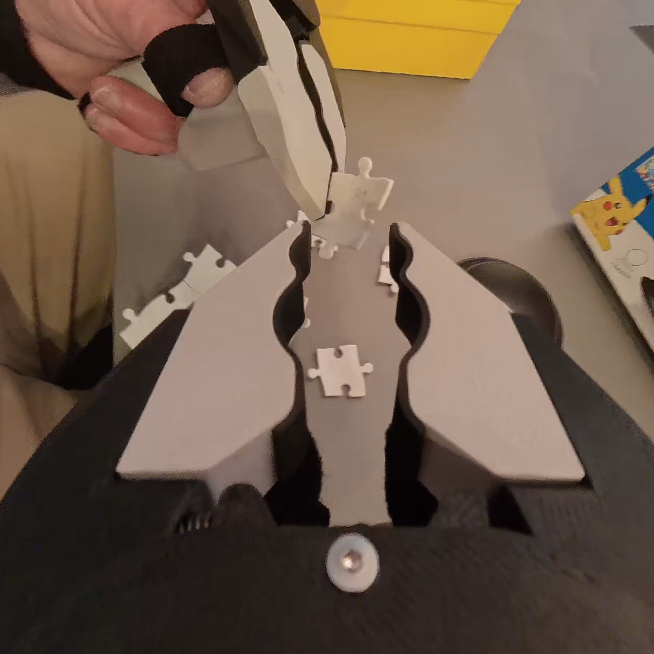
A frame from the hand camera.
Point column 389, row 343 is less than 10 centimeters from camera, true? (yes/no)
No
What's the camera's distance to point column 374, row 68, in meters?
0.360 meters
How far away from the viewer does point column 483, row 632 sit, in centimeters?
4.9 centimeters
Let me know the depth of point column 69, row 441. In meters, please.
0.073 meters
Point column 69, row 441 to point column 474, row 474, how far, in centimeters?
6.3 centimeters
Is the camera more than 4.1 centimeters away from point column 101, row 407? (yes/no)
Yes
